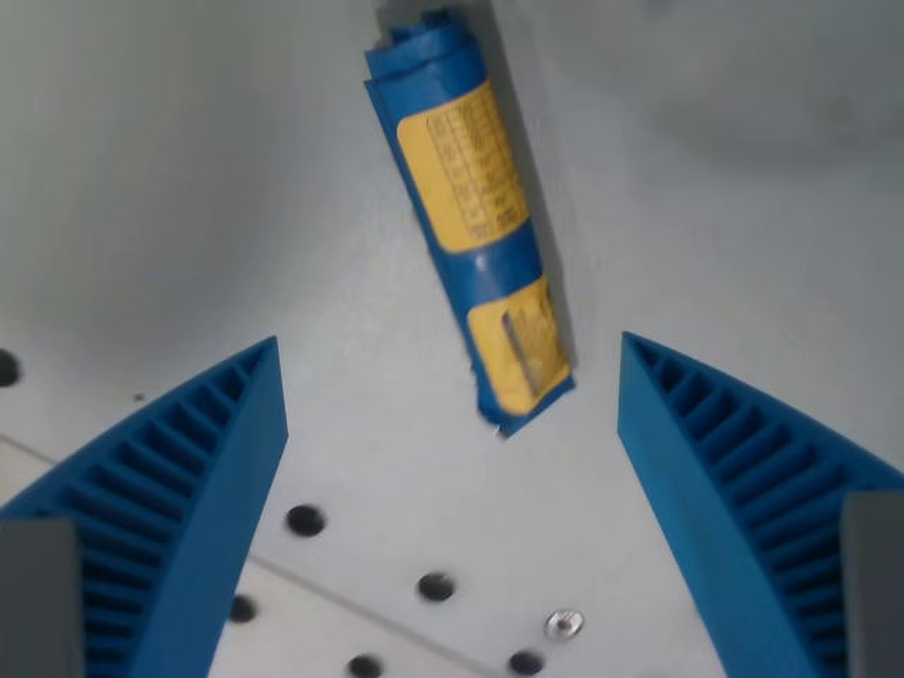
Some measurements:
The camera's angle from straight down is 26 deg.
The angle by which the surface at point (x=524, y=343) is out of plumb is 77 deg.
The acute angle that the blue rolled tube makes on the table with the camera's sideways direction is 72 deg.
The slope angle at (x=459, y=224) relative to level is 14 deg.
